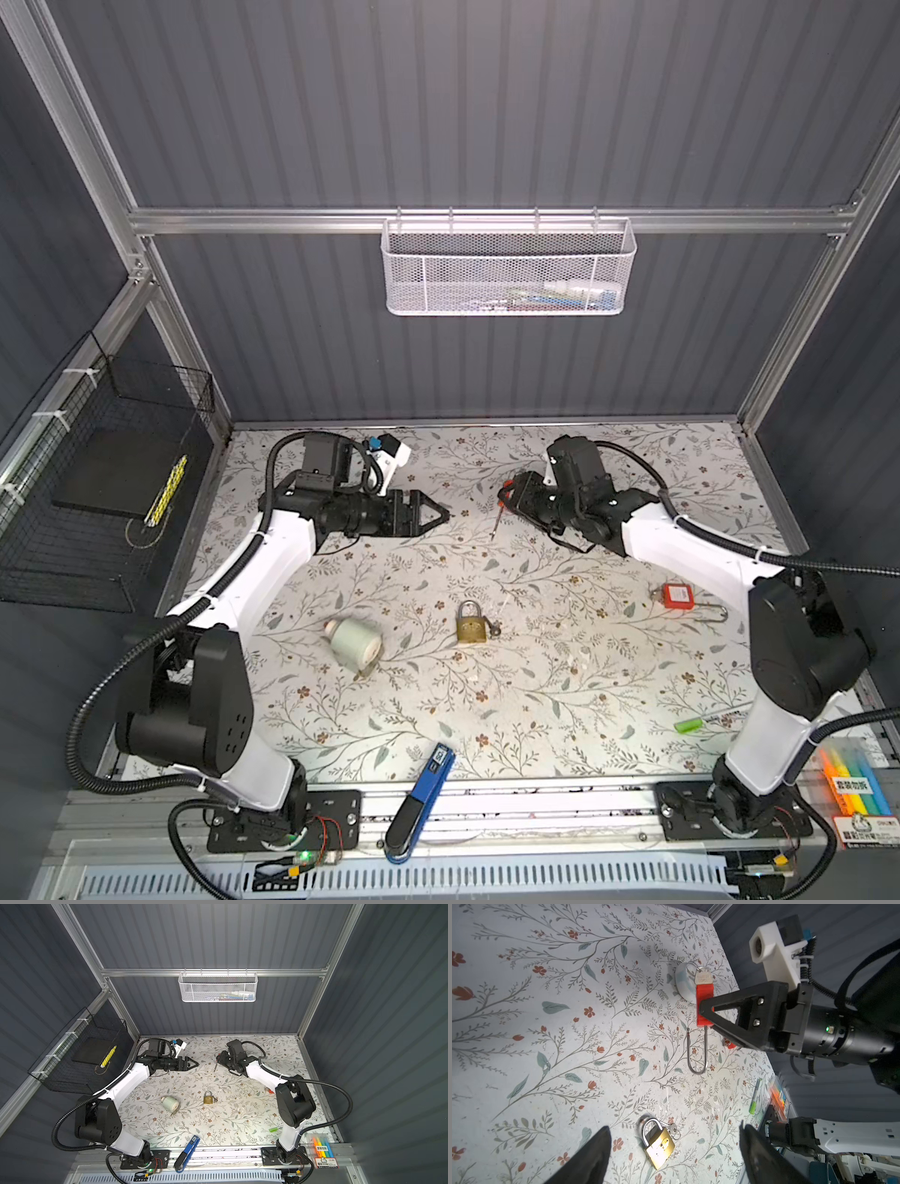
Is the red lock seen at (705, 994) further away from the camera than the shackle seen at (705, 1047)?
no
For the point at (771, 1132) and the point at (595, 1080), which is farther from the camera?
Looks like the point at (771, 1132).
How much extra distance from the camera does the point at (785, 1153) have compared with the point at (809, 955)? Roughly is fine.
Something like 40 centimeters.
